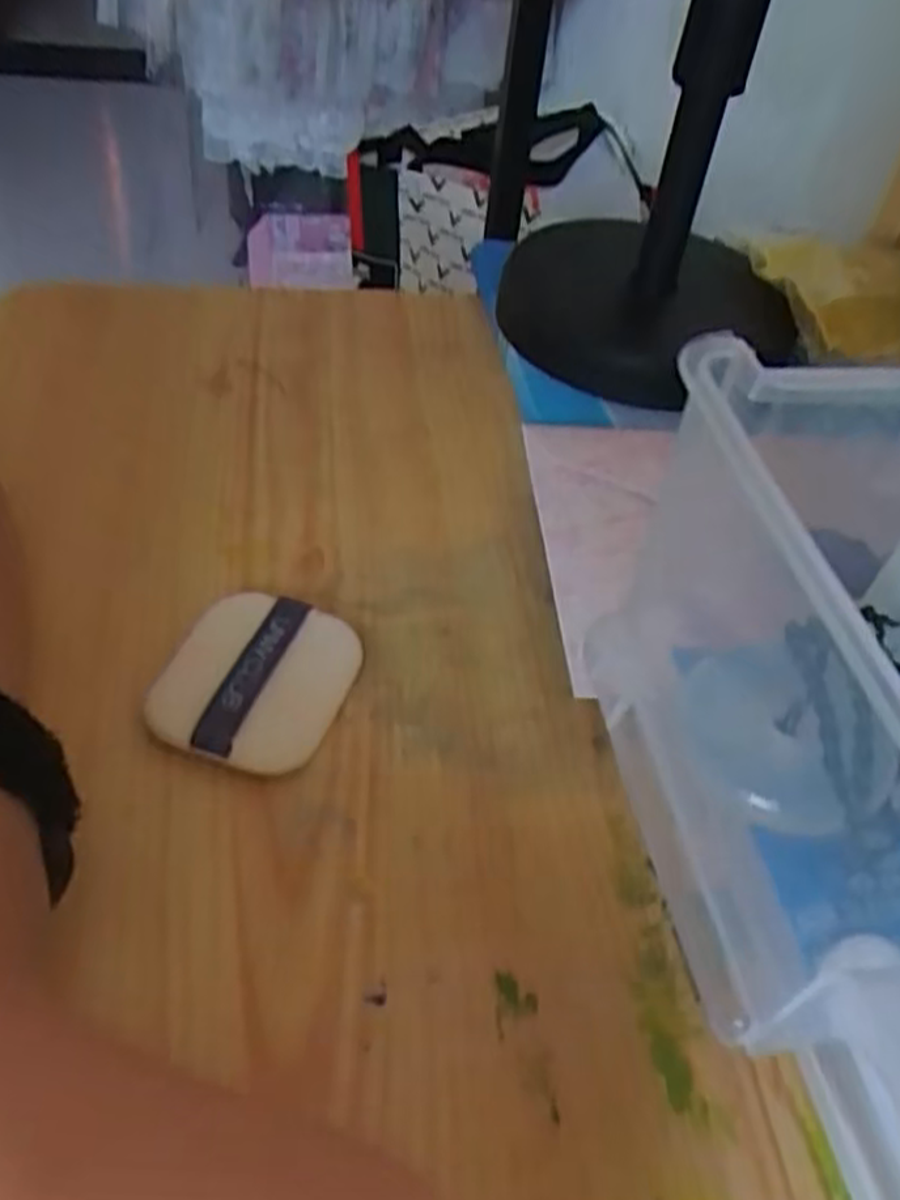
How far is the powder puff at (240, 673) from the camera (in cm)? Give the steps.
Endpoints: (296, 599), (214, 762)
Real size ≈ 4.5 cm
Size in the image = √((296 − 214)² + (762 − 599)²) = 182 px
Focal length ≈ 920 px
Depth = focal length × real size / size in the image = 920 × 4.5 / 182 = 22.7 cm
